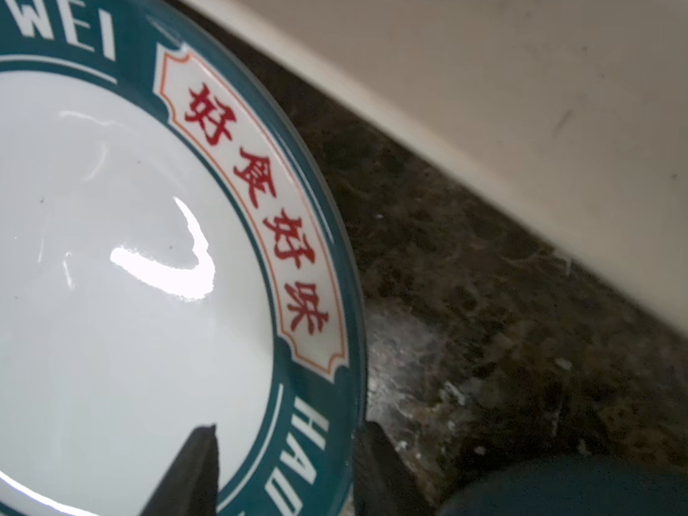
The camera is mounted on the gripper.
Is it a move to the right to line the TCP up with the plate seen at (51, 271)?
Nope
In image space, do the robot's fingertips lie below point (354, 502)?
Nope
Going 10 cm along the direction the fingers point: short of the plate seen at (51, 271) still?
Nope
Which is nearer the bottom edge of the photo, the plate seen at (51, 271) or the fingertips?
The fingertips
